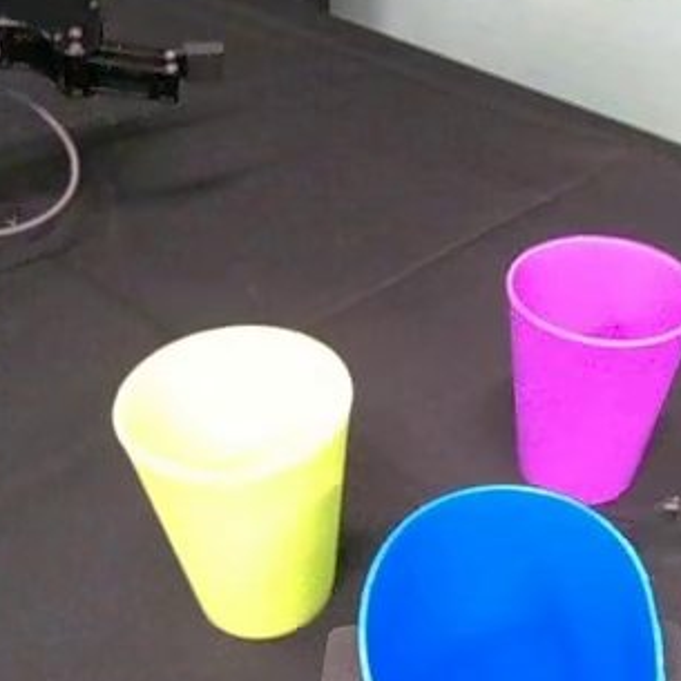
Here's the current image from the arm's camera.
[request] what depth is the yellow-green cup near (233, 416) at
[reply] Depth: 0.269 metres.
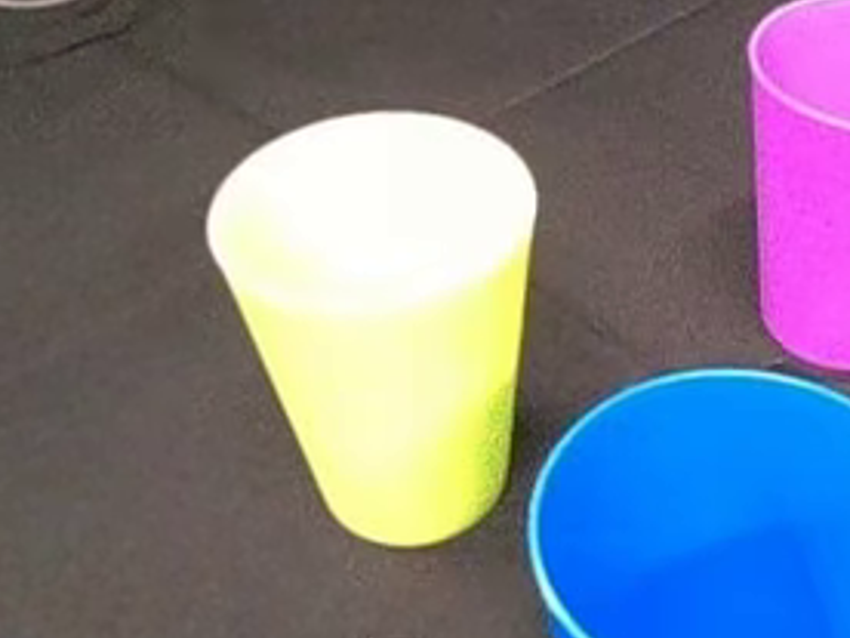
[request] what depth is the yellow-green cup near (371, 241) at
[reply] Depth: 0.269 metres.
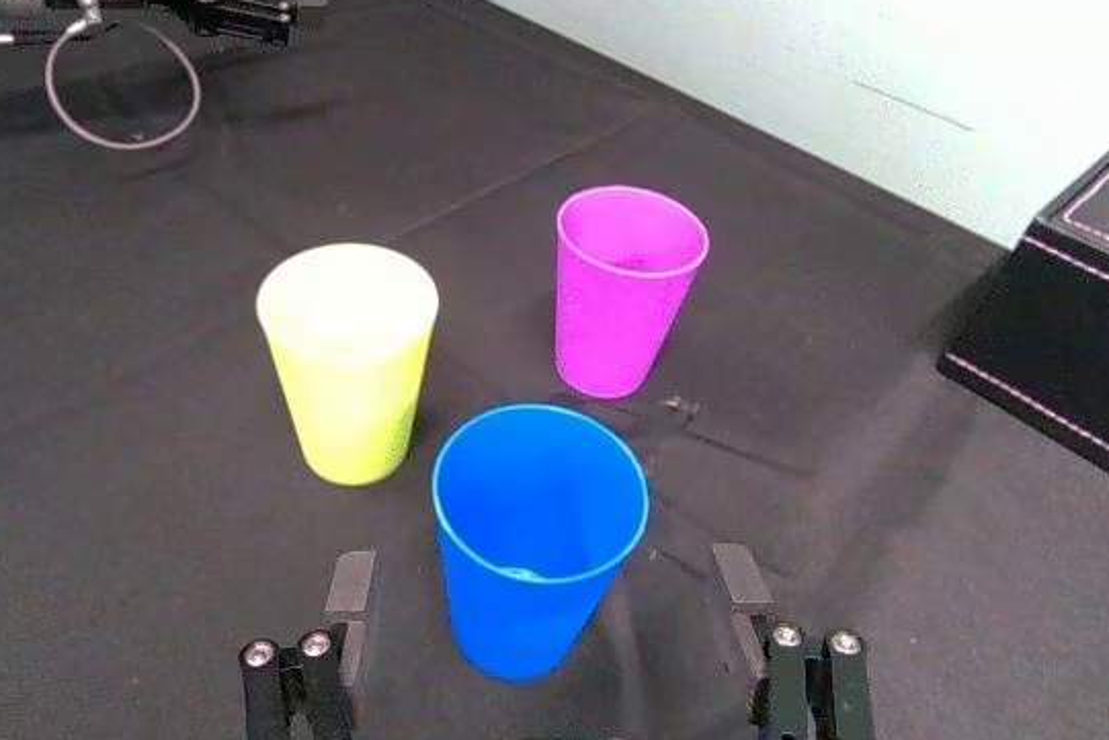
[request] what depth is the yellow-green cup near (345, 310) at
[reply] Depth: 0.319 metres.
